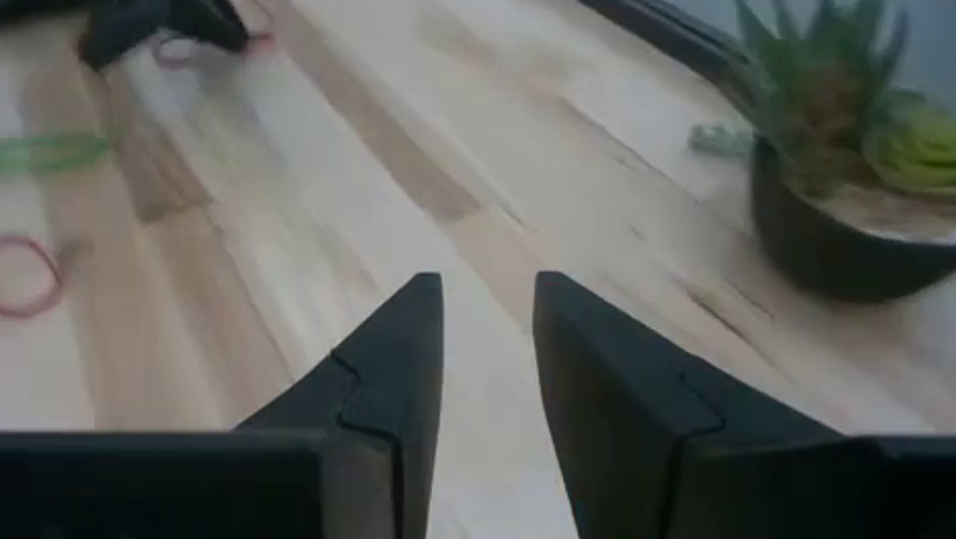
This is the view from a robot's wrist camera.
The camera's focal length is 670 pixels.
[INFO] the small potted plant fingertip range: 24 centimeters
